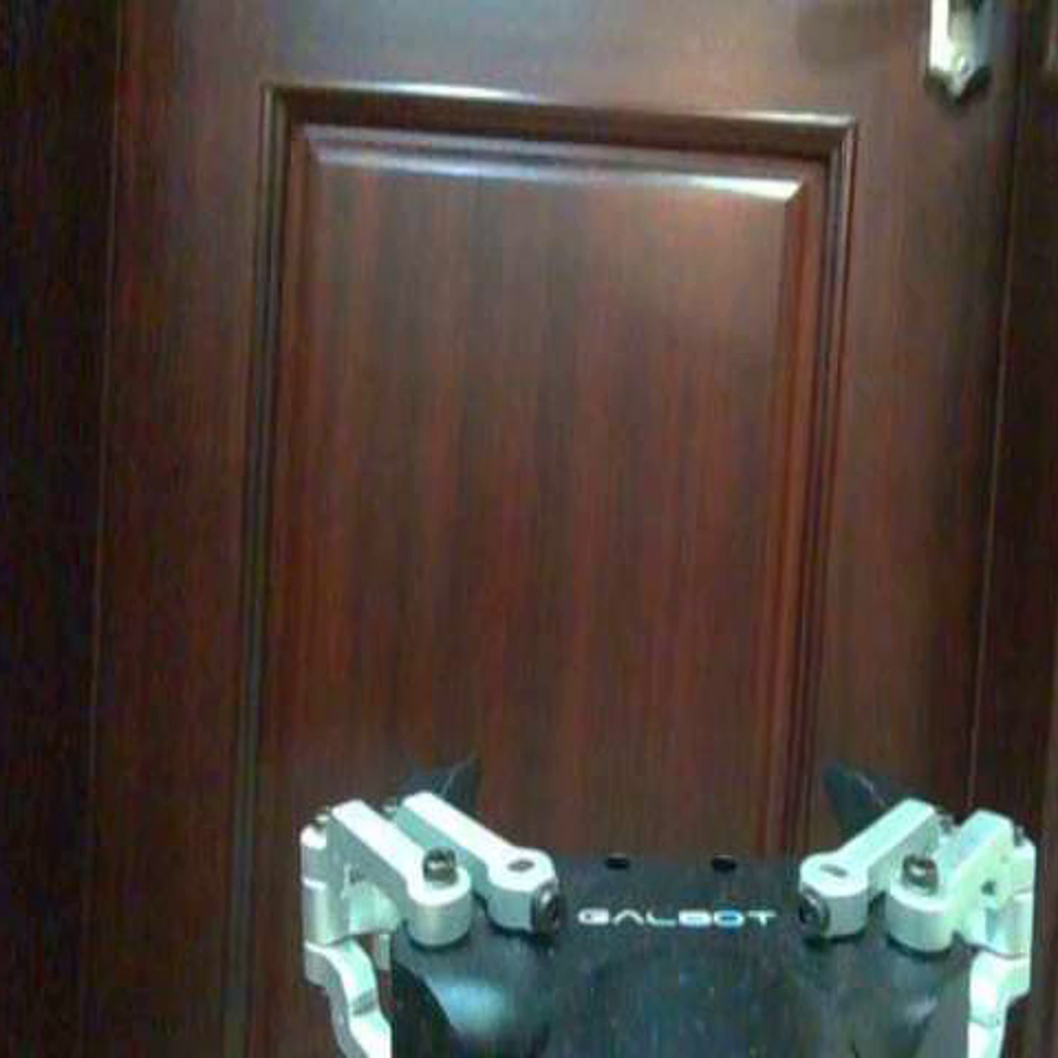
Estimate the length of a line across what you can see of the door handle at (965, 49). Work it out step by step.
Physical size ≈ 4.6 cm
Edge pixels: (928, 47), (991, 51)
Apparent size = sqrt((991 - 928)^2 + (51 - 47)^2) = 63 px
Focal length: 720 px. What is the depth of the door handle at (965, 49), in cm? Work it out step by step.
Depth = focal length * physical size / apparent size = 720 * 4.6 / 63 = 52.6 cm
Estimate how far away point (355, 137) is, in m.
0.556
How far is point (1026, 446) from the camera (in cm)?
48.9
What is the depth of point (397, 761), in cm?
57.4
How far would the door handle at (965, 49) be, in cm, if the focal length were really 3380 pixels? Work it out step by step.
Depth = focal length * physical size / apparent size = 3380 * 4.6 / 63 = 246.8 cm
